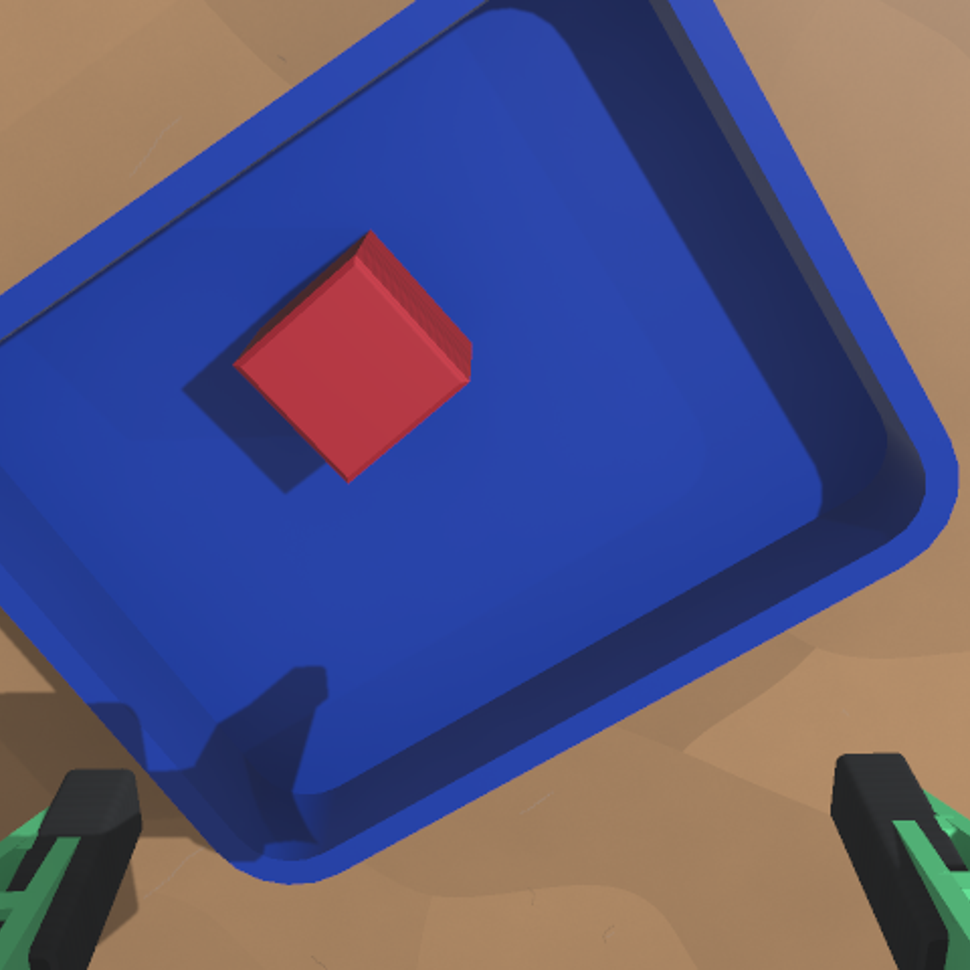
gripper line-up move for the cube at [358, 358] - left by 2.1 centimeters / up by 1.5 centimeters
range to the tray at [512, 530] from gripper tips - 13.4 centimeters
the spot at pixel [710, 542] side relative to gripper (left/right) - right
the cube at [358, 358] distance along gripper axis - 10.3 centimeters
remaining end effector advance to the spot at pixel [710, 542] - 13.0 centimeters
